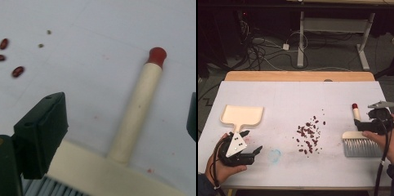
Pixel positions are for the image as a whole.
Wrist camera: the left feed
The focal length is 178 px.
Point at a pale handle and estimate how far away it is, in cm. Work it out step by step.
Position in the image: (136, 108)
Edges: (129, 101), (148, 108)
Size in pixels = sqrt((148 - 129)^2 + (108 - 101)^2) = 20 px
Actual size: about 2.2 cm
Depth = focal length * actual size / size in pixels = 178 * 2.2 / 20 = 19.6 cm
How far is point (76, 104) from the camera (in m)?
0.19
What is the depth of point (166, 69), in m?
0.23
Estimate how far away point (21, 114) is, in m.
0.18
